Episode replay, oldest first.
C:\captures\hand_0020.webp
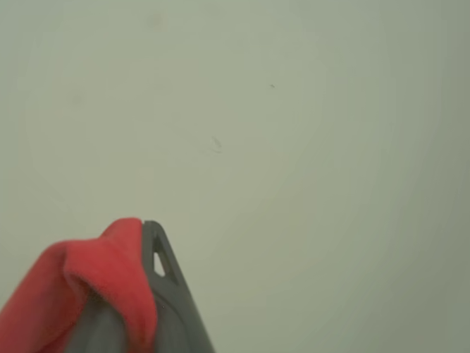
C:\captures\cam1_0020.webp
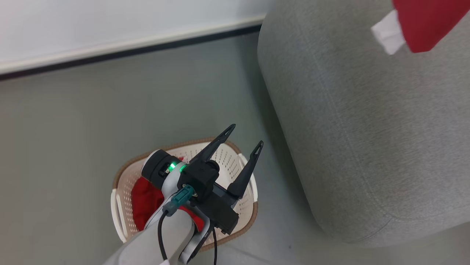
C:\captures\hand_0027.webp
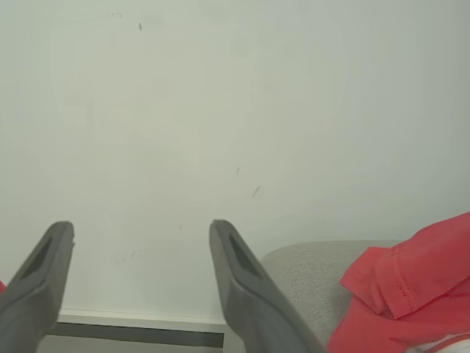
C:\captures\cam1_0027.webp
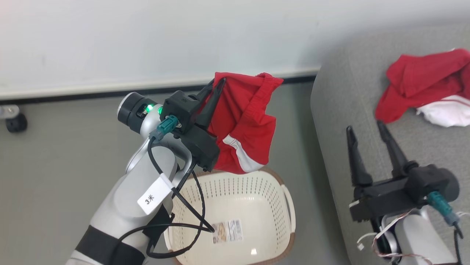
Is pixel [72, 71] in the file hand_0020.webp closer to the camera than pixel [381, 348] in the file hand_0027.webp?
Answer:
no
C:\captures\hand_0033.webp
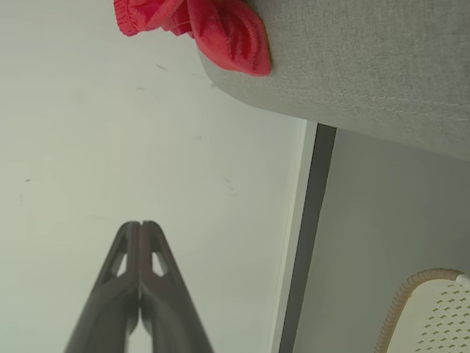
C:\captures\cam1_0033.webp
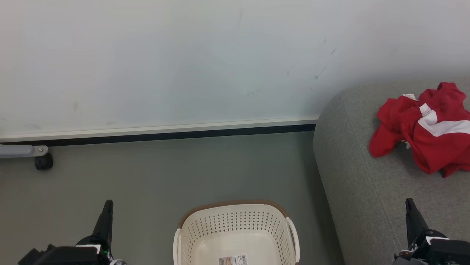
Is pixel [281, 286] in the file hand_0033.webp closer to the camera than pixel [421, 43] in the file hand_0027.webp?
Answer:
no
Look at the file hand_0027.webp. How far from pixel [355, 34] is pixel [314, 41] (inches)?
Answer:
approximately 2.1 in
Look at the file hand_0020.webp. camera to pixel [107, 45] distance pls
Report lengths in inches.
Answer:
approximately 16.3 in
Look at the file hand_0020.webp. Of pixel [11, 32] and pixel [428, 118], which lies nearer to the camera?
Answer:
pixel [11, 32]
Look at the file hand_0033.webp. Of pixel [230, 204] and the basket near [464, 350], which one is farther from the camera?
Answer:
pixel [230, 204]
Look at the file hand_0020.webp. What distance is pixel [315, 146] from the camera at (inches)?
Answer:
approximately 21.9 in
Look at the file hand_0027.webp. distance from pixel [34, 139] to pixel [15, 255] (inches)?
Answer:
approximately 9.3 in
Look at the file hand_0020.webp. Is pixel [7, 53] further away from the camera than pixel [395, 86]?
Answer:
no
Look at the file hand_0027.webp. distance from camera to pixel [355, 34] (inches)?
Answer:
approximately 20.5 in
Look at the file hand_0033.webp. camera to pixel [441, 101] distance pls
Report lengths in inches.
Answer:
approximately 7.0 in
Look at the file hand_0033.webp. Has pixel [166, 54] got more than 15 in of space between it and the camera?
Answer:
yes
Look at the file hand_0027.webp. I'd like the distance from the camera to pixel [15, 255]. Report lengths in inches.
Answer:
approximately 22.5 in
